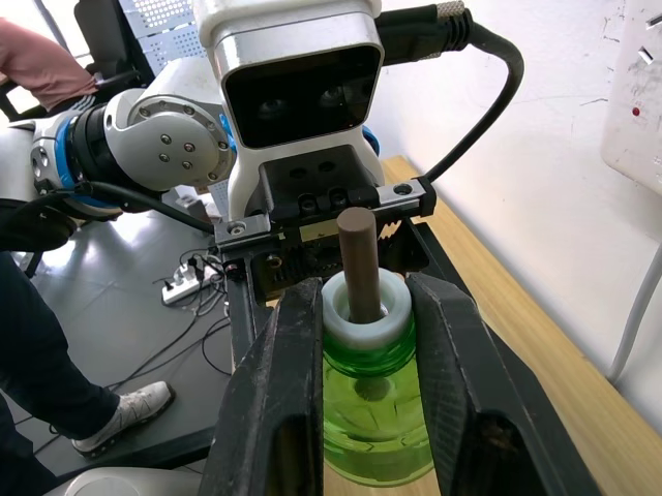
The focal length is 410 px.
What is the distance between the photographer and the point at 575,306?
0.326 m

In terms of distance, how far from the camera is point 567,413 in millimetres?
285

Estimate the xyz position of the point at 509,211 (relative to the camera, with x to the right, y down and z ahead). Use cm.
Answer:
(17.6, -3.5, 39.5)

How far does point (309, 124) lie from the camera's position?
0.132 metres

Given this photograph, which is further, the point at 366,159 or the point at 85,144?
the point at 85,144

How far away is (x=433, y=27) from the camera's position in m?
0.125

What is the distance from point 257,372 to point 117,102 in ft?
0.675

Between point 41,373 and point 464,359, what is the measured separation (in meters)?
1.079

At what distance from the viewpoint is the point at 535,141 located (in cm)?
32.3

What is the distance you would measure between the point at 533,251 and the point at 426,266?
11.01 inches

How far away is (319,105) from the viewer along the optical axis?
12.4 cm

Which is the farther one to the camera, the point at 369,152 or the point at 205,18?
the point at 369,152

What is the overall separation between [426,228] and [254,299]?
0.213 feet

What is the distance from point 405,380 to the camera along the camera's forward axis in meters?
0.093

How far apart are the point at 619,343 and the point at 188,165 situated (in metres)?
0.316

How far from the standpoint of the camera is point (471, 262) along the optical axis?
0.427 metres

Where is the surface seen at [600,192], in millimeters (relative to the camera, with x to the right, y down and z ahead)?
(181, -36, 267)

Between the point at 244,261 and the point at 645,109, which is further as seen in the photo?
the point at 645,109

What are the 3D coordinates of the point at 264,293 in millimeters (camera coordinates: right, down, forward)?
(-22, 16, 134)

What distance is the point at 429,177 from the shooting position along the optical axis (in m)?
0.190

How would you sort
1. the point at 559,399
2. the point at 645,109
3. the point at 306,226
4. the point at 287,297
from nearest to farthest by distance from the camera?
the point at 287,297
the point at 306,226
the point at 645,109
the point at 559,399

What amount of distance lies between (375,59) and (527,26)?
260 millimetres

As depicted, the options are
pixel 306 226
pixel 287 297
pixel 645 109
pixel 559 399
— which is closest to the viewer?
pixel 287 297
